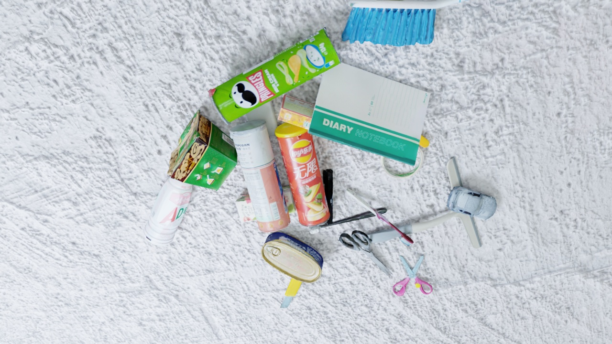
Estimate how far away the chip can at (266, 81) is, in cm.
78.4
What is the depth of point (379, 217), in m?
0.942
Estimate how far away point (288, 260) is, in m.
0.975
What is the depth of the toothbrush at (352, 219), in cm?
98.0
